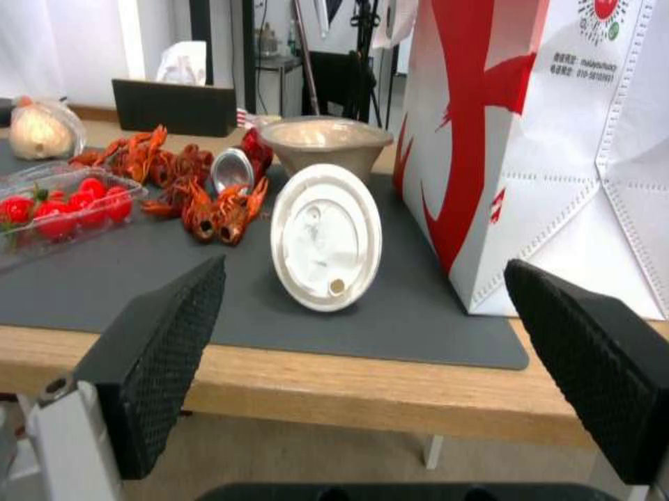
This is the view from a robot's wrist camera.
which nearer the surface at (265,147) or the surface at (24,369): the surface at (24,369)
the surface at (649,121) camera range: 0.262 meters
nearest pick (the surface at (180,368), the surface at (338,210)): the surface at (180,368)
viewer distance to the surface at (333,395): 0.225 meters
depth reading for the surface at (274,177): 0.544 meters
